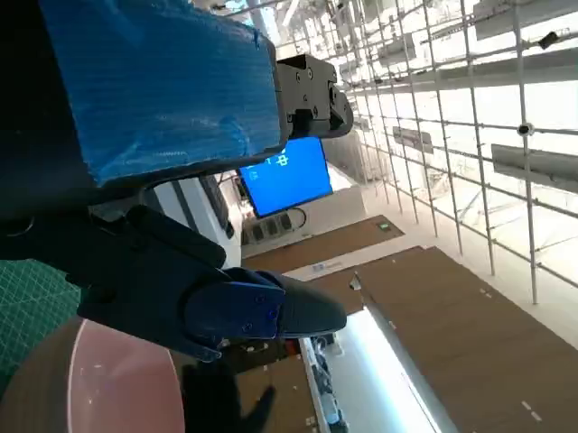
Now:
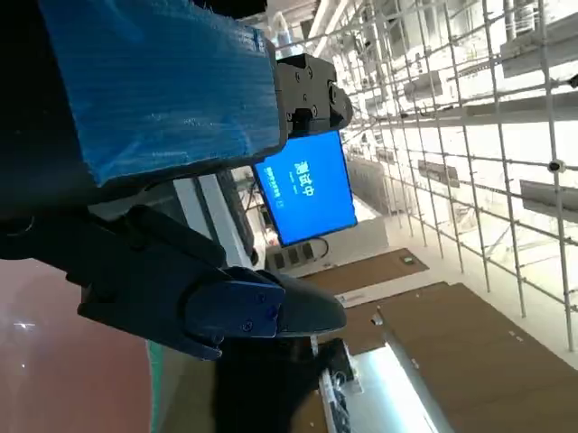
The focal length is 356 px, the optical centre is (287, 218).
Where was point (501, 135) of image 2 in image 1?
[474, 99]
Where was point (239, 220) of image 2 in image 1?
[212, 194]
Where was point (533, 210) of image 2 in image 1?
[503, 174]
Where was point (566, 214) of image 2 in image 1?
[534, 176]
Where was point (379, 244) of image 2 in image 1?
[356, 212]
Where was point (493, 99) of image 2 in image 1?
[466, 62]
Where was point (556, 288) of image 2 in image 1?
[523, 247]
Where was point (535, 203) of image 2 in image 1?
[505, 166]
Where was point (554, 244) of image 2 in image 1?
[522, 205]
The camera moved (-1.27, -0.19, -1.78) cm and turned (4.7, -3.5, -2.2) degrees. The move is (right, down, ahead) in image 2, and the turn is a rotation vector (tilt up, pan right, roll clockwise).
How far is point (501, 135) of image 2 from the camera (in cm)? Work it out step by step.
In image 1: (474, 99)
Lens distortion: small
With the camera's turn undone = (474, 99) rotated by (-4.7, 3.5, 2.2) degrees = (502, 135)
Disparity in x = 502 - 501 = 1 px, too small to triangulate
Depth ≈ 292.9 cm
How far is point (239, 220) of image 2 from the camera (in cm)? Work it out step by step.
In image 1: (212, 194)
Lens distortion: small
With the camera's turn undone = (212, 194) rotated by (-4.7, 3.5, 2.2) degrees = (235, 221)
Disparity in x = 235 - 239 = -4 px, too small to triangulate
Depth ≈ 132.1 cm
